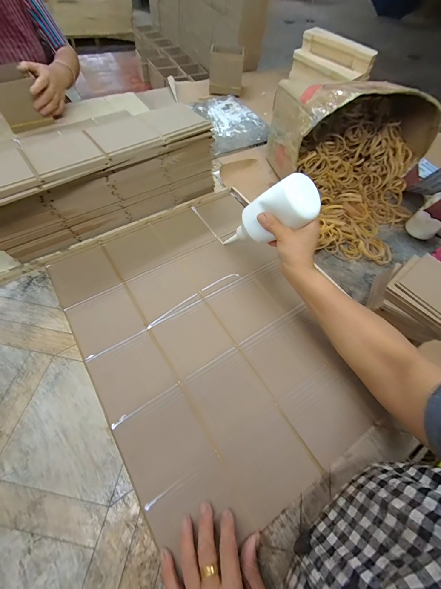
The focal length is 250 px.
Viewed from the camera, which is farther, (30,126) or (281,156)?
(30,126)

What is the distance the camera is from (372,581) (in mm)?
184

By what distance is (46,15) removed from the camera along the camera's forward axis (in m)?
0.749

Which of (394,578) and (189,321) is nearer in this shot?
(394,578)

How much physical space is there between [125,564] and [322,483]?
0.838ft

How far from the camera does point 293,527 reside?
0.310m

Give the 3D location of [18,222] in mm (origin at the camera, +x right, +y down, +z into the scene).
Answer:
(-340, -121, 421)

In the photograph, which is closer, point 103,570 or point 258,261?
point 103,570

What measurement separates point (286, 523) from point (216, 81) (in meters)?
1.174

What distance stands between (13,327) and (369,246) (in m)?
0.713

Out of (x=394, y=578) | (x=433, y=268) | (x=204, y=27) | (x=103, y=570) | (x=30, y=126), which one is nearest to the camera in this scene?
(x=394, y=578)

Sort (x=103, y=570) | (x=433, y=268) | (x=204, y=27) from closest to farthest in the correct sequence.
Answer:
(x=103, y=570) < (x=433, y=268) < (x=204, y=27)

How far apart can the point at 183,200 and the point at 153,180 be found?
9.8cm

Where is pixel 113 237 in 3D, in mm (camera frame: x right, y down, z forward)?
(-225, -121, 530)

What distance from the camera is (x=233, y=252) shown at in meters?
0.527

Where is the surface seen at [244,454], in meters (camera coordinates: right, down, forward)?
(0.034, 0.223, 0.350)

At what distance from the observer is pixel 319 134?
596 millimetres

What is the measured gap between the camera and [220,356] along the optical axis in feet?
1.362

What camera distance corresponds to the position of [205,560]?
265 millimetres

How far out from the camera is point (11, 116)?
675 millimetres

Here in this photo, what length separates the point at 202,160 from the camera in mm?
539

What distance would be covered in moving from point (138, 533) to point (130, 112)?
1005 millimetres

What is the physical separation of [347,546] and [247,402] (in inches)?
7.38
